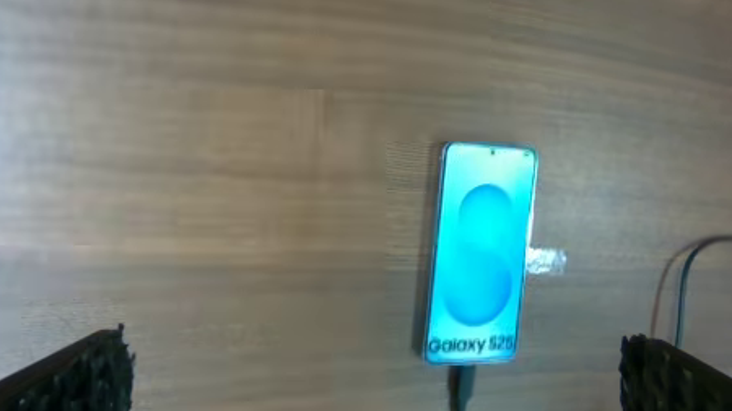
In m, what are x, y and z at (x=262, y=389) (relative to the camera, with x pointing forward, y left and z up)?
(0.321, 0.061, -0.109)

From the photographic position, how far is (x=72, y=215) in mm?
278

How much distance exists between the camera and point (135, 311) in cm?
29.4

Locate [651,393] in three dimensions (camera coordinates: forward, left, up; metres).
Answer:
(0.091, -0.050, -0.033)

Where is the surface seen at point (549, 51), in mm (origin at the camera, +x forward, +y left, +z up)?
(353, -126, 107)

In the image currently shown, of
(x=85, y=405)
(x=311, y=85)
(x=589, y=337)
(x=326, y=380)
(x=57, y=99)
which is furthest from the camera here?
(x=589, y=337)

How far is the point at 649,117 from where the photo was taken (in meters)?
0.388

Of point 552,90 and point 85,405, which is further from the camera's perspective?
point 552,90

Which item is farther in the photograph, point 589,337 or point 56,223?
point 589,337

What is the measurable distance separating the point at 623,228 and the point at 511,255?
105mm

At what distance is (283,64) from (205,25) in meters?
0.046

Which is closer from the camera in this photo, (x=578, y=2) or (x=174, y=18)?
(x=174, y=18)

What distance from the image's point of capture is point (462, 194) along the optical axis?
0.338 meters

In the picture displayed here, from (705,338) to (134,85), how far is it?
1.541ft

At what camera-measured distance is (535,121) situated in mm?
357

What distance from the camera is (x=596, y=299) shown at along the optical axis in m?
0.392

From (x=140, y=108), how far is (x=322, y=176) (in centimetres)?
10.6

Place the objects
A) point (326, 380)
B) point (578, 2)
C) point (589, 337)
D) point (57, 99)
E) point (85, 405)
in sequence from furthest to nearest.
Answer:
point (589, 337) > point (578, 2) > point (326, 380) > point (57, 99) > point (85, 405)

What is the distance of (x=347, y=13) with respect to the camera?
0.308 m

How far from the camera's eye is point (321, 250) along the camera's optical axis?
1.055ft

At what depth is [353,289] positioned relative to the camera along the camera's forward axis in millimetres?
331

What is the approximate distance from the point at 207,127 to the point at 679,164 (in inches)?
13.86

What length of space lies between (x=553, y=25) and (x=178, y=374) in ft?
1.066
